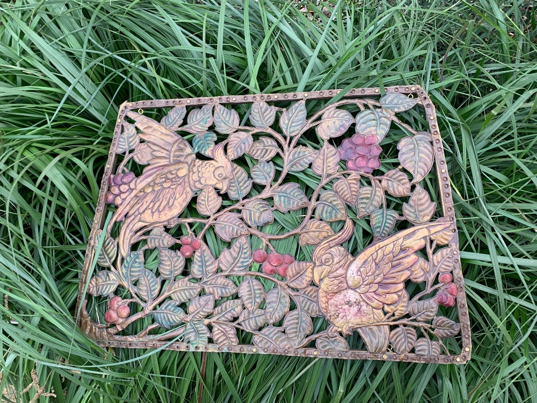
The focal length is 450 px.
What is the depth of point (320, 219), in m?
0.940
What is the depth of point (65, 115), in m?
1.035
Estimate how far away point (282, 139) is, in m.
0.976
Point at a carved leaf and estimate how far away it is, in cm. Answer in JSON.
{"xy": [416, 155], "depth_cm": 92.8}
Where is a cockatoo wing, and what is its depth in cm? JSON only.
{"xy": [389, 263], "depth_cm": 89.7}
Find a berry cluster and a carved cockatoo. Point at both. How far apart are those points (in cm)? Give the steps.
Berry cluster: pixel (360, 152), depth ~ 94.4 cm
Carved cockatoo: pixel (166, 180), depth ~ 99.4 cm
Offset in the image plane ~ 42.5 cm
Depth offset = 99.4 - 94.4 = 5.0 cm
Total distance = sqrt(offset in the image plane**2 + depth offset**2) = sqrt(42.5**2 + 5.0**2) = 42.8 cm
